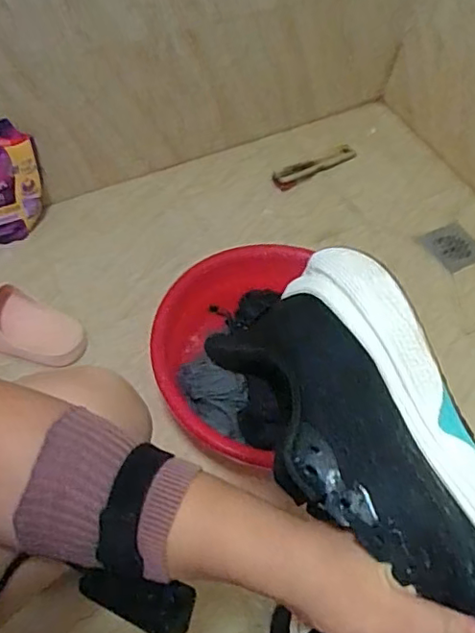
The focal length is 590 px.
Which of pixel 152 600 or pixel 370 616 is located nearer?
pixel 370 616

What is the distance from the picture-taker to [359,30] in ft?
3.900

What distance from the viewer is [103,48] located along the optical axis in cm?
94.0

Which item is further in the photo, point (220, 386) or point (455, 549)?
point (220, 386)

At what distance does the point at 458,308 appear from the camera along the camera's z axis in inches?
41.96

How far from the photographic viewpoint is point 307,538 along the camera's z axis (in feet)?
0.997

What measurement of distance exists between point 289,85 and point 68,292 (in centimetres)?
62.3

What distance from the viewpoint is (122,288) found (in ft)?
3.339

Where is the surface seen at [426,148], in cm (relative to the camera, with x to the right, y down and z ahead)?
(40.7, -36.1, 130.4)

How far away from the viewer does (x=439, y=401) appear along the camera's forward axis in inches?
13.56

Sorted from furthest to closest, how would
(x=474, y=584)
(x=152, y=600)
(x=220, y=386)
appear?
(x=220, y=386), (x=152, y=600), (x=474, y=584)

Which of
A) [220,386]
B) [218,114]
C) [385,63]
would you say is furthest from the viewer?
[385,63]

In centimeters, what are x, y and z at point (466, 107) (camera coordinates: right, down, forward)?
(44.8, -40.9, 119.2)

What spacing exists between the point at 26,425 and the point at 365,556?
8.09 inches

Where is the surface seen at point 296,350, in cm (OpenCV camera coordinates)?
(3.5, 2.0, 35.1)

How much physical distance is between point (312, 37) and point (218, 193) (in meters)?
0.345

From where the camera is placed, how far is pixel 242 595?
74.7 centimetres

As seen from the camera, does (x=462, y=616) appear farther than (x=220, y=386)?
No

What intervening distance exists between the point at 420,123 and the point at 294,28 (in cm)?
35.0

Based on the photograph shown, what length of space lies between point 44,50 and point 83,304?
393 mm

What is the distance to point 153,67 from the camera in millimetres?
1006

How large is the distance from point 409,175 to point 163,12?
59.4 cm

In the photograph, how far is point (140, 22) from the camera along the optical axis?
938mm
